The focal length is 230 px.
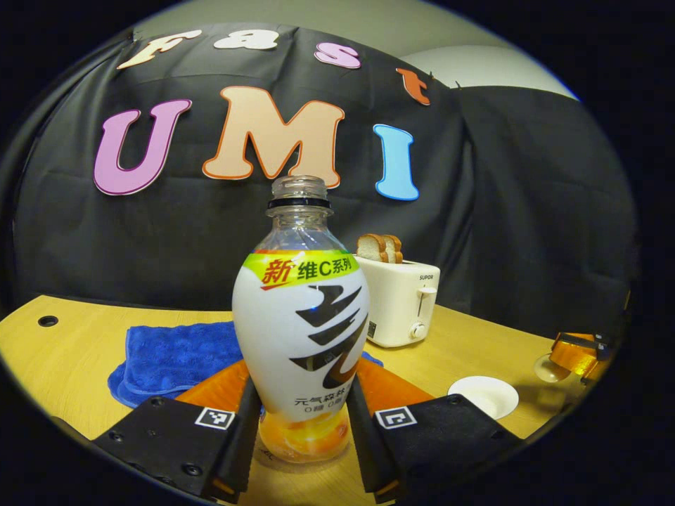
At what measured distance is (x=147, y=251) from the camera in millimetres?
394

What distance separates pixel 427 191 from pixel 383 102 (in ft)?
1.448

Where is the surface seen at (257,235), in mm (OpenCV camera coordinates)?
(-193, -49, 522)

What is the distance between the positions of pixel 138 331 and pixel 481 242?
1198mm

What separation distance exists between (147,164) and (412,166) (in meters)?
0.838

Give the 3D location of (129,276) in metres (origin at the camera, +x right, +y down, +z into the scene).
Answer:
(-0.503, 0.064, 0.371)

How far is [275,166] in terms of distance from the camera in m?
0.511

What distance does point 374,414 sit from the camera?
67mm

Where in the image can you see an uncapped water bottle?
[302, 330]

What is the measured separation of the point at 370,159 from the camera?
661 millimetres

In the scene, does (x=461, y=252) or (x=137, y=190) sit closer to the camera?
(x=137, y=190)

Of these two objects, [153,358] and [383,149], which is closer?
[153,358]

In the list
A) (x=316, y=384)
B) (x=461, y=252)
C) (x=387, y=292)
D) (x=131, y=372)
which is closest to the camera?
(x=316, y=384)

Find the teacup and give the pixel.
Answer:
(483, 396)

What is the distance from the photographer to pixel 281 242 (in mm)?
86

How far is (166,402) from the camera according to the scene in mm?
51

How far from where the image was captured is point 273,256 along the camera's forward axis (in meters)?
0.081

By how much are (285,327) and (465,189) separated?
109.5cm

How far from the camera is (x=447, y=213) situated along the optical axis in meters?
0.855
